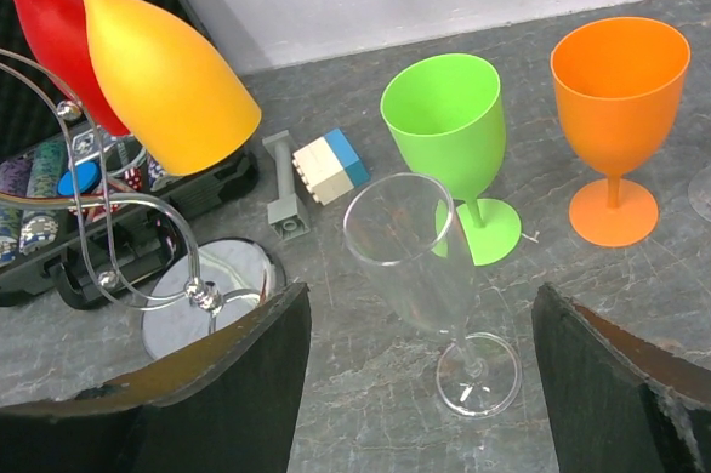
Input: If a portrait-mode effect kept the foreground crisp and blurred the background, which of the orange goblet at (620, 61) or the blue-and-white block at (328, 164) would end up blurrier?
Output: the blue-and-white block
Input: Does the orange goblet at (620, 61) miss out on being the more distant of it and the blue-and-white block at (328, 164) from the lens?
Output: yes
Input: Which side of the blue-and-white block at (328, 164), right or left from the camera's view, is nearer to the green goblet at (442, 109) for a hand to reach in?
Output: right
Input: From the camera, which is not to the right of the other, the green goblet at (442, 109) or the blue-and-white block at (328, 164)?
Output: the blue-and-white block
